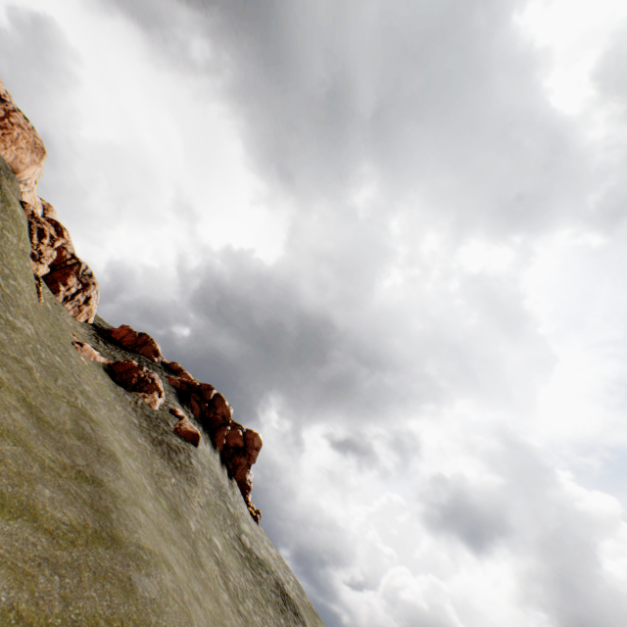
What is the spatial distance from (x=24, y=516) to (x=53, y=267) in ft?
116

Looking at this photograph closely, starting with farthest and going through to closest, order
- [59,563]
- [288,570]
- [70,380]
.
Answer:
[288,570] > [70,380] > [59,563]

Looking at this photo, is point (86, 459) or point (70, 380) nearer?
point (86, 459)

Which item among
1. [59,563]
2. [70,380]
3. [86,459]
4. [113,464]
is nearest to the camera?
[59,563]

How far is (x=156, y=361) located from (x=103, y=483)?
34.0 metres

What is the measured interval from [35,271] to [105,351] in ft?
39.9

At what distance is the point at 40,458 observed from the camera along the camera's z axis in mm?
10484

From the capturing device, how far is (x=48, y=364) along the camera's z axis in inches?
695

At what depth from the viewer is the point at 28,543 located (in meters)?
7.42

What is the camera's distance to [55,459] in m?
11.2

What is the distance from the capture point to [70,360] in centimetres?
2230

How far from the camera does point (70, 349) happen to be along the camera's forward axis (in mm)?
24875

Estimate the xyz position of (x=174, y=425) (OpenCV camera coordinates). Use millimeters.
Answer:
(-13259, 10729, 29984)

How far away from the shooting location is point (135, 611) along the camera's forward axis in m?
8.25

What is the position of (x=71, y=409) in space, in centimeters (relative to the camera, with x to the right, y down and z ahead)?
(-1216, 484, 1572)

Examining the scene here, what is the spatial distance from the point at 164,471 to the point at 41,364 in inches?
420

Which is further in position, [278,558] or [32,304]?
[278,558]

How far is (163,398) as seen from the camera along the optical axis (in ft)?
108

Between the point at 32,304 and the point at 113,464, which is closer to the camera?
the point at 113,464

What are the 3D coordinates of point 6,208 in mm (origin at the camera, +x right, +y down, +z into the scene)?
(-23344, -8005, 23828)

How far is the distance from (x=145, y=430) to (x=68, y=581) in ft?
65.8

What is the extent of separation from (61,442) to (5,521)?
5981 millimetres

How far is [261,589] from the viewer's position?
22922 mm
